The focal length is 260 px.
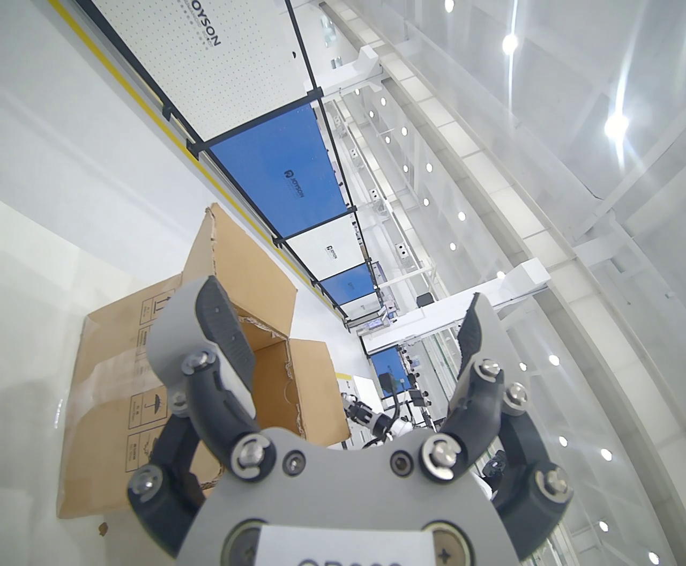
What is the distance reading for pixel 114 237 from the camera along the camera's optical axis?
110.1 centimetres

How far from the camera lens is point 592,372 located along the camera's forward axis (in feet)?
18.463

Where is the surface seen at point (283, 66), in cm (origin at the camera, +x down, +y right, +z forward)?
(-156.8, -48.1, 178.2)

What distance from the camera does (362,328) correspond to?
264.21 inches

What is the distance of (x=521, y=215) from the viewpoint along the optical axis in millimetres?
6198

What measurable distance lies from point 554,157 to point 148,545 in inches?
298.50

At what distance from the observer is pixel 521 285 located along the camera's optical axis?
19.684 ft

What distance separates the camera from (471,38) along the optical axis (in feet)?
18.222

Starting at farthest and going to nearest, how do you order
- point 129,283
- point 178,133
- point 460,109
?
point 460,109 → point 178,133 → point 129,283

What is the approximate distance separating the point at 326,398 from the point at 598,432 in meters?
8.324

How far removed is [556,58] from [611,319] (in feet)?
18.124

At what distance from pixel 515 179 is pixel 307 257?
5.917 metres

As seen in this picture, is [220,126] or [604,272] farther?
[604,272]

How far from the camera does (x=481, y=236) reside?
7171 millimetres

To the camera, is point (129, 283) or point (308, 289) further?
point (308, 289)

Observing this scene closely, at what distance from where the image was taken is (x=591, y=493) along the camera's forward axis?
17.988ft

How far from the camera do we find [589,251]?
5.613 metres

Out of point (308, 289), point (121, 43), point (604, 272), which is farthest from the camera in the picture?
point (604, 272)

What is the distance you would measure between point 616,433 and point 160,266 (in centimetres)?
883.8

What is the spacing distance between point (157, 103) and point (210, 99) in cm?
39.0

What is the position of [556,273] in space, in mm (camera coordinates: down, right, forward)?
(-234, 4864, 5841)

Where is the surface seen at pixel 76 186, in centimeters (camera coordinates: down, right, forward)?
(-40.1, -113.8, 98.6)

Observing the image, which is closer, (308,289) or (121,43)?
(121,43)
